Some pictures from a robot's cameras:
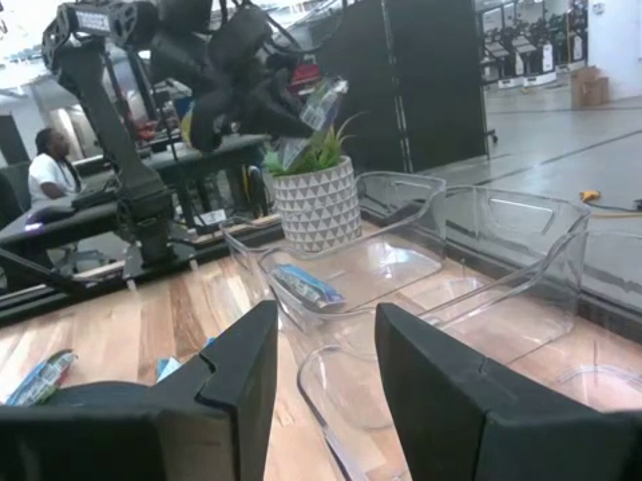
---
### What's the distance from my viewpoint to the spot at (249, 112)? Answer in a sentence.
It's 0.47 m away.

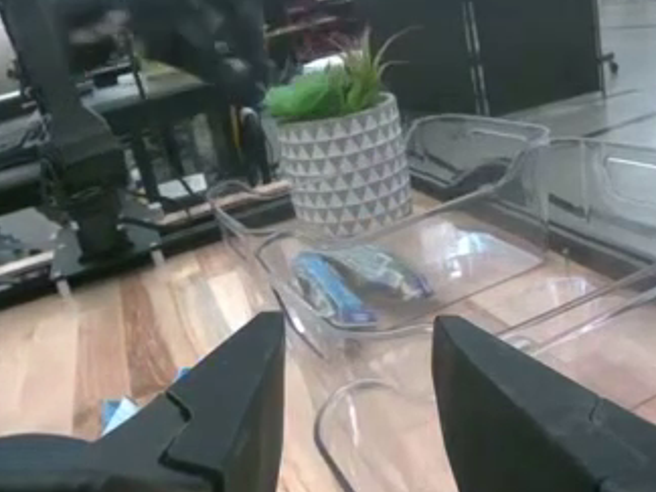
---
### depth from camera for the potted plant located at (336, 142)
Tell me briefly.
Depth: 0.66 m.

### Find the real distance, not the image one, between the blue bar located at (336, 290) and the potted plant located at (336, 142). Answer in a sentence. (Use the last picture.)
They're about 0.18 m apart.

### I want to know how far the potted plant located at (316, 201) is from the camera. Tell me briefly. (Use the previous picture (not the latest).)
Depth: 0.67 m.

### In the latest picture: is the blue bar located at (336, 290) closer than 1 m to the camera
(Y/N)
Y.

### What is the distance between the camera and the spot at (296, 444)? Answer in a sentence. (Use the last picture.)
The camera is 0.40 m from the spot at (296, 444).

